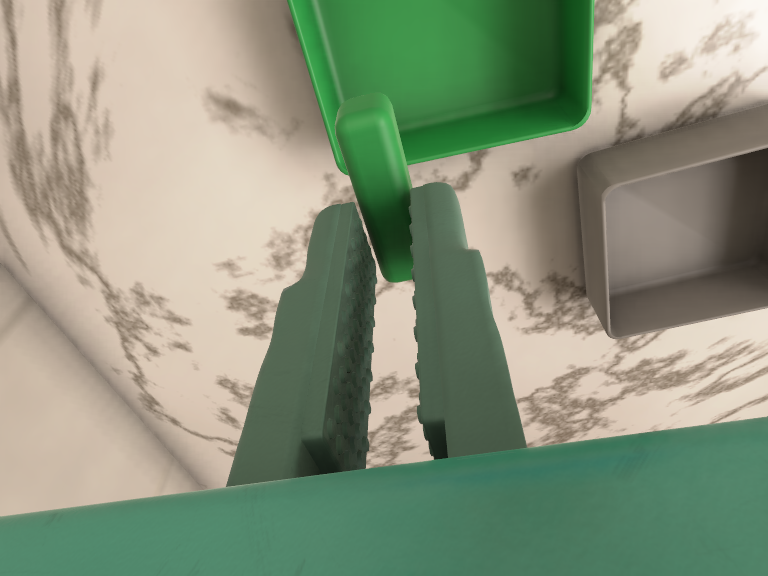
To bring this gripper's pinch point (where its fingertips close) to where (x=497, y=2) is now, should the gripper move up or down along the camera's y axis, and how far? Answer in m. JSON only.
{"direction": "up", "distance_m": 0.131}

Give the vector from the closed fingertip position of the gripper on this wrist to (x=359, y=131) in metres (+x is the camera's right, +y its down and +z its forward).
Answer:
(-0.008, -0.010, -0.030)

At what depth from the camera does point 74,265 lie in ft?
1.256

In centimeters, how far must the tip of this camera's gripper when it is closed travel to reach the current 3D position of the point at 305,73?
19.2

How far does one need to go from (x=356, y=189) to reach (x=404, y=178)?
0.040 feet

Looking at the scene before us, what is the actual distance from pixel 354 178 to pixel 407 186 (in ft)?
0.044

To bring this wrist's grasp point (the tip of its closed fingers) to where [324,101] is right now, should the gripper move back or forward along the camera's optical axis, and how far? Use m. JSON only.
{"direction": "forward", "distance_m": 0.120}

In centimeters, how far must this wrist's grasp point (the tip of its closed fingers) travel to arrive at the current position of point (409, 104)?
18.5

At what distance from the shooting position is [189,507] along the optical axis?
0.171ft

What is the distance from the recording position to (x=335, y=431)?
0.075 m

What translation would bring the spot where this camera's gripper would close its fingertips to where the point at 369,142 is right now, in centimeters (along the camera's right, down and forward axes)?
(-0.6, -0.8, -2.9)

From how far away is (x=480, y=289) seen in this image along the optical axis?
86 mm

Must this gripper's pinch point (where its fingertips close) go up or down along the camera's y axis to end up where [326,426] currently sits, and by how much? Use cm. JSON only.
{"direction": "down", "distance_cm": 4.6}

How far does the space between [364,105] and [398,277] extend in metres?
0.047

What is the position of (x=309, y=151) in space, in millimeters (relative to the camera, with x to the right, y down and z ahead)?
(-49, -90, 328)

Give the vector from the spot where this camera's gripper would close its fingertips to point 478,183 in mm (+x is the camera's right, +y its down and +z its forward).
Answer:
(62, -46, 198)

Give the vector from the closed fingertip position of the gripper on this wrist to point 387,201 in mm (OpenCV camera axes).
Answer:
(-2, 4, -19)

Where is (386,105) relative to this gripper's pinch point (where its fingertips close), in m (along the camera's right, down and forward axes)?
(-0.002, -0.018, -0.027)

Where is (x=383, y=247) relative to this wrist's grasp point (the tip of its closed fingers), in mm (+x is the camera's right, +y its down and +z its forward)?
(-3, 15, -11)

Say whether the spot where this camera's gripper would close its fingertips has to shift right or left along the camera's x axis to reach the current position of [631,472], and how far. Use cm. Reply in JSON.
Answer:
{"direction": "right", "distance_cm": 1.9}
